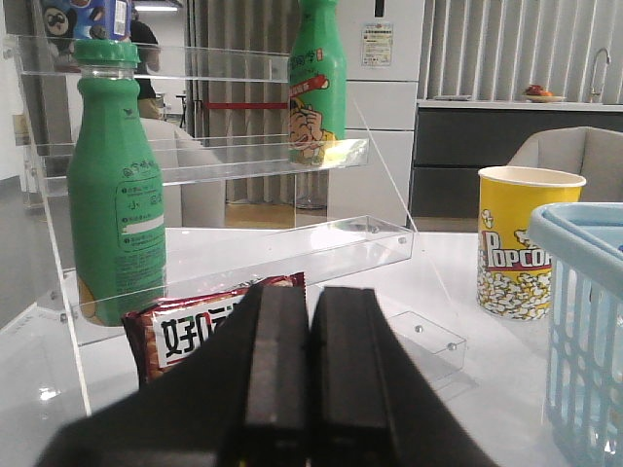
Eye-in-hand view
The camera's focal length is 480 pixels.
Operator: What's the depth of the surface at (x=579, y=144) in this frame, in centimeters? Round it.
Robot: 165
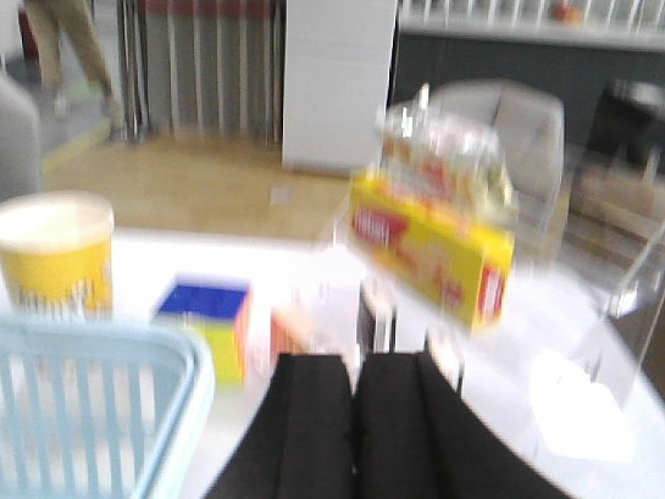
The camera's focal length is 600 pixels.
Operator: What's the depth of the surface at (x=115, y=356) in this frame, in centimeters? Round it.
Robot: 44
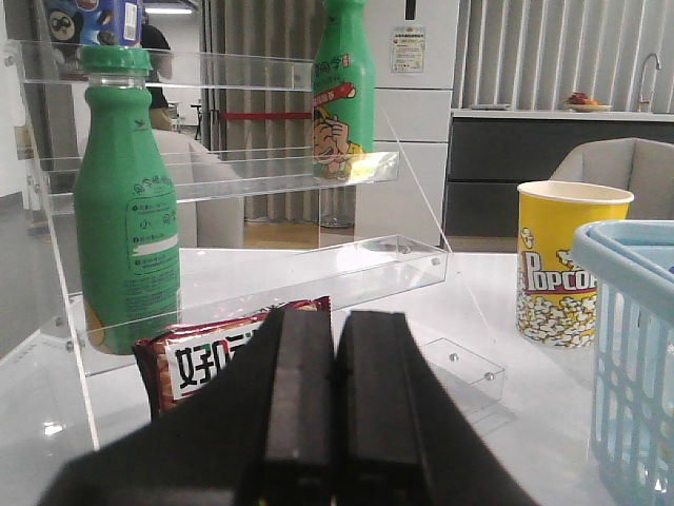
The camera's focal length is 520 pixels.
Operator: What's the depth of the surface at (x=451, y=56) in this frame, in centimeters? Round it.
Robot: 324
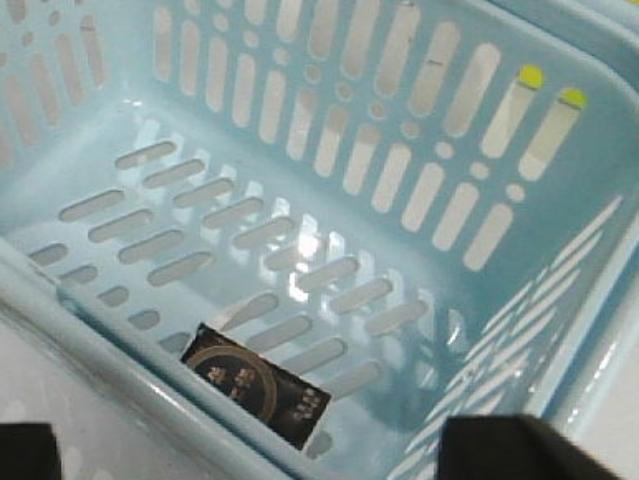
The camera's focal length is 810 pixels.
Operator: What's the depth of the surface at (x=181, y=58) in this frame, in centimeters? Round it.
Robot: 46
